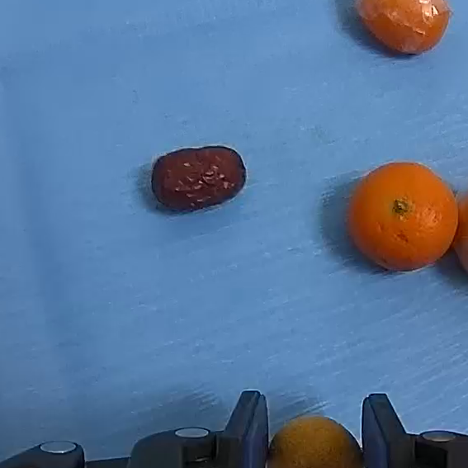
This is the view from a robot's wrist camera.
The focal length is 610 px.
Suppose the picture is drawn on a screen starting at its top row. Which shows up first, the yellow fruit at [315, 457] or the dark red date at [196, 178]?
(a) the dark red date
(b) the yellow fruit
a

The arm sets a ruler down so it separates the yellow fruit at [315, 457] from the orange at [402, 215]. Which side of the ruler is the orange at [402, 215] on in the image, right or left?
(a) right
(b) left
a

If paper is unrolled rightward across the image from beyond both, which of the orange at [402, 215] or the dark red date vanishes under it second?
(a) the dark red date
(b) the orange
b

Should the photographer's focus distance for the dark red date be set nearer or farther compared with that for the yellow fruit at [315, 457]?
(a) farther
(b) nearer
a

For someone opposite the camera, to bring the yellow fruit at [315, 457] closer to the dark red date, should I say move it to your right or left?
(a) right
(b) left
a

